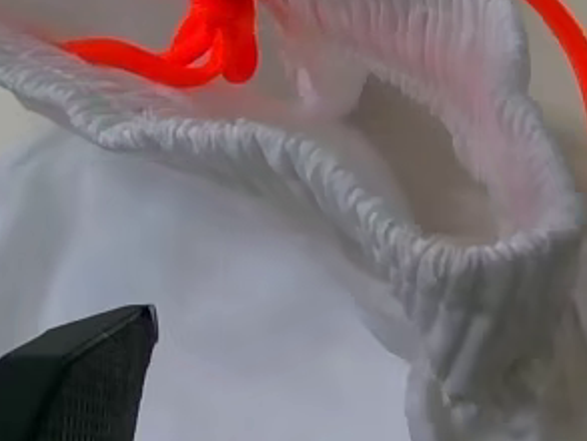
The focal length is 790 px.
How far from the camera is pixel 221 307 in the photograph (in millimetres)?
224

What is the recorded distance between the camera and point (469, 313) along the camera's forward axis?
74 mm

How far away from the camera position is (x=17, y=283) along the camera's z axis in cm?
28.8

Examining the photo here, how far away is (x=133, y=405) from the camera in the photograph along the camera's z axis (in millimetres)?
93

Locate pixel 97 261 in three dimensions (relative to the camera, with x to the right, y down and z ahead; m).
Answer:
(-0.066, 0.014, 0.271)

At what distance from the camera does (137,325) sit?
0.313ft

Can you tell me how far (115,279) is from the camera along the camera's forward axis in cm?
26.1

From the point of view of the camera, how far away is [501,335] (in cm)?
7.7

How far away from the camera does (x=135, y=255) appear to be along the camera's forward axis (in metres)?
0.259

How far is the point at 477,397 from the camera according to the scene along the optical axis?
0.083 m

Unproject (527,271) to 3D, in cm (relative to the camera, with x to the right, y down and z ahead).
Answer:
(2.3, 0.5, 7.5)
